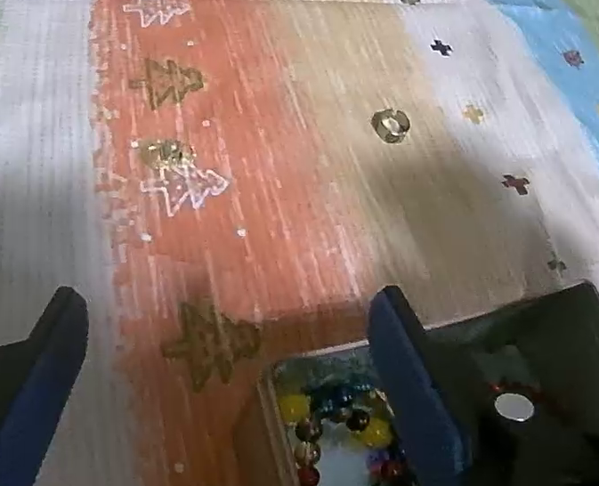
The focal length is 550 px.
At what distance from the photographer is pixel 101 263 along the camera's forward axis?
227mm

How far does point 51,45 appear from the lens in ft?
0.92

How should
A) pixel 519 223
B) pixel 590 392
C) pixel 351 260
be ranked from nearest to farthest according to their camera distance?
pixel 590 392, pixel 351 260, pixel 519 223

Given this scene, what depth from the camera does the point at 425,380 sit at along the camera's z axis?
0.302ft

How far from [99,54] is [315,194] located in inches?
5.86

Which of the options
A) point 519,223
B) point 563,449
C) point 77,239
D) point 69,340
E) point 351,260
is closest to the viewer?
point 563,449

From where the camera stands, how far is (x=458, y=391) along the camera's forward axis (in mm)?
88

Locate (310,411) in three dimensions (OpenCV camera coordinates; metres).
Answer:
(0.005, 0.063, 0.198)

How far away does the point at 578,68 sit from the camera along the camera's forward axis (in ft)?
1.30

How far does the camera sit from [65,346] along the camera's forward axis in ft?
0.34

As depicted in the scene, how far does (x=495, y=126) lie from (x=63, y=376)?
0.31 metres

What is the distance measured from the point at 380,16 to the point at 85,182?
0.783 ft

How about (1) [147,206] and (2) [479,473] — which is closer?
(2) [479,473]

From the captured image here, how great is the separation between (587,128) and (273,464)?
13.17 inches

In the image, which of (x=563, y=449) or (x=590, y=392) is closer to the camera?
(x=563, y=449)

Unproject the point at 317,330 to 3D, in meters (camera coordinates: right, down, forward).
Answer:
(0.008, 0.039, 0.239)

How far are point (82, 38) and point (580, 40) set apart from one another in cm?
41.0

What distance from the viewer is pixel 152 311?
22.3 centimetres

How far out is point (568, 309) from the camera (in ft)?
0.69

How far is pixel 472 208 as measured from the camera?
294 millimetres

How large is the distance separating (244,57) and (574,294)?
0.737ft

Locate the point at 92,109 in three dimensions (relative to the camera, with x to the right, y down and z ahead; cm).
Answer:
(-10.8, -6.9, 26.6)

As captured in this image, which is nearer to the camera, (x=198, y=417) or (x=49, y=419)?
(x=49, y=419)
